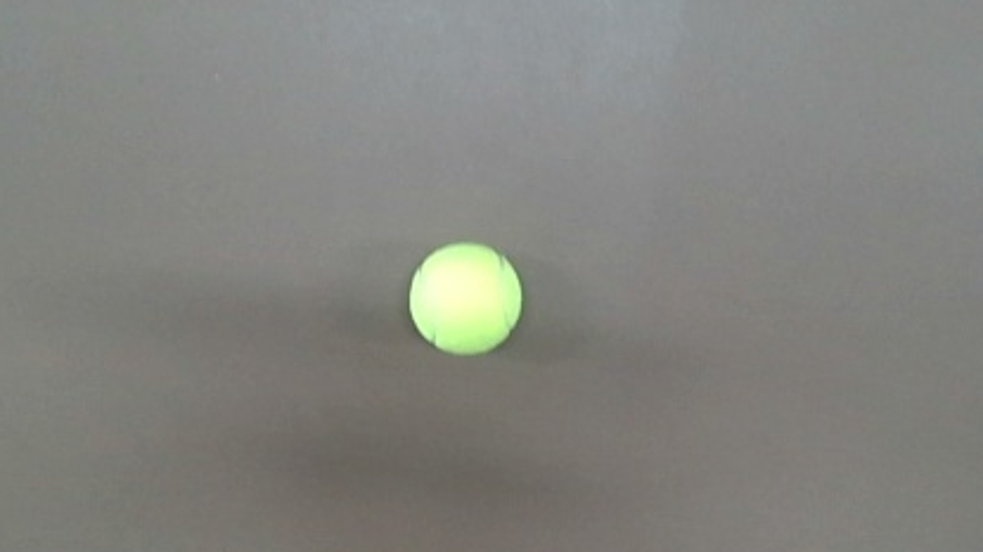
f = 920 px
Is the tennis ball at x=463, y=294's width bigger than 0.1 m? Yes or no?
no

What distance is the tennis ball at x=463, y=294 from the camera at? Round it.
0.51 m

